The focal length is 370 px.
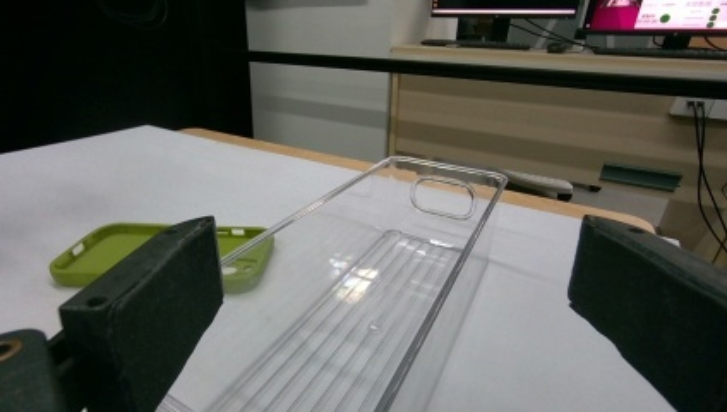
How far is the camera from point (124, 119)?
1.345 meters

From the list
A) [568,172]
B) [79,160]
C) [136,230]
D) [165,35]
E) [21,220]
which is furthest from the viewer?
[165,35]

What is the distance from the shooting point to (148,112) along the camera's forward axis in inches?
55.86

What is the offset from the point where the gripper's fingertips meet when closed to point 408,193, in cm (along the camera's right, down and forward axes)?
(3.1, -1.7, 21.1)

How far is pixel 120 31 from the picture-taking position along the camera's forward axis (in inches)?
50.76

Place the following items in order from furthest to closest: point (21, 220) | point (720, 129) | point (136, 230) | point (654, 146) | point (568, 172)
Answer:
point (568, 172)
point (654, 146)
point (720, 129)
point (21, 220)
point (136, 230)

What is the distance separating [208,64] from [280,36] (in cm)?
32.7

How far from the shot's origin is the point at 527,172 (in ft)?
4.546

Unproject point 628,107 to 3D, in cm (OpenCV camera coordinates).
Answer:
(83.1, -30.6, 115.5)

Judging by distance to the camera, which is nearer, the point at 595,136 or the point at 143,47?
the point at 595,136

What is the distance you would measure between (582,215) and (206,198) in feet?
1.424

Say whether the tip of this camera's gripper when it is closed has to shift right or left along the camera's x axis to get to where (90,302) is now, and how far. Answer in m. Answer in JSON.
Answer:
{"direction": "left", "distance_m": 0.050}

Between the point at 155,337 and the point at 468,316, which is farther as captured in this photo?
the point at 468,316

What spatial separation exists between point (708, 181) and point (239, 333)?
4.748 ft

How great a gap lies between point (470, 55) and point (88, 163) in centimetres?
118.7

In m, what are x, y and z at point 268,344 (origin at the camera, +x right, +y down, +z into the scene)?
(-0.056, 0.082, 0.220)

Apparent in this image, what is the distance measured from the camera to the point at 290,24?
5.111 feet

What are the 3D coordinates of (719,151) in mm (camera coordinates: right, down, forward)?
(1040, -155, 1080)

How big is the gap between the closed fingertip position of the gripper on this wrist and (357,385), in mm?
121

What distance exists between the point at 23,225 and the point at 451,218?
391 mm

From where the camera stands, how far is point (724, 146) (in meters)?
1.072

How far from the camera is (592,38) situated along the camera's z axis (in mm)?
1524

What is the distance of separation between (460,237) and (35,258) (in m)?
0.346

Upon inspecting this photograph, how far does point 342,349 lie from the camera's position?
0.712 ft

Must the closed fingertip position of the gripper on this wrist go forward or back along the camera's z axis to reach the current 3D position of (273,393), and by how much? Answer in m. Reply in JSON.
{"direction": "forward", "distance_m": 0.076}

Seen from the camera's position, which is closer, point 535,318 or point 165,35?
point 535,318

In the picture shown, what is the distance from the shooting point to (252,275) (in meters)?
0.198
